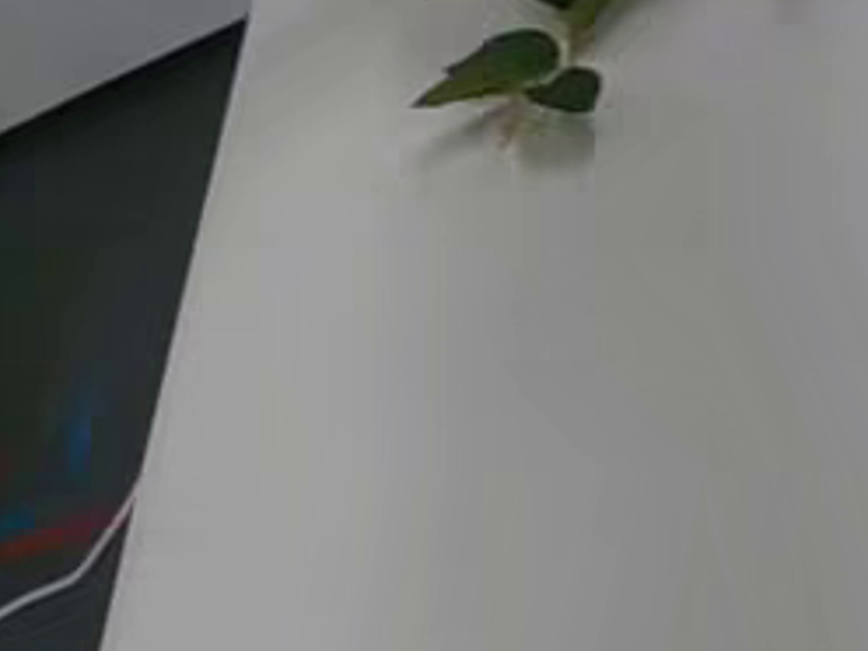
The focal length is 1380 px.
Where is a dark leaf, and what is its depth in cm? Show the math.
Location: (505, 64)
Opposite edges: (443, 79), (559, 50)
Apparent span = sqrt((559 - 443)**2 + (79 - 50)**2) = 120 px
Physical span ~ 4.8 cm
Distance from the camera = focal length * physical span / apparent span = 1380 * 4.8 / 120 = 55.2 cm
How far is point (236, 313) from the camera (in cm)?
56.2
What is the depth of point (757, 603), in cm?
35.4
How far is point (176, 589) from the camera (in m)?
0.47
